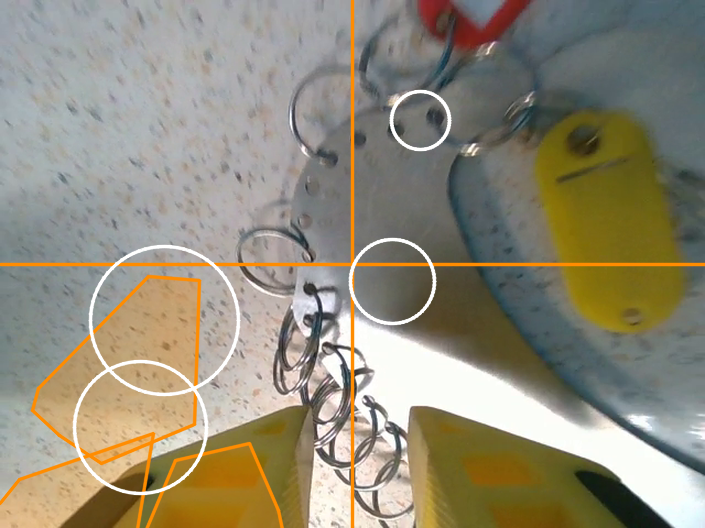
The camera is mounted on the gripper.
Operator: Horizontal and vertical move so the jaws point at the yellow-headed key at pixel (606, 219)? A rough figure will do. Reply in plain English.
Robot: The in-plane displacement between the gripper axis and the yellow-headed key at pixel (606, 219) amounts to 2 in right and 2 in up.
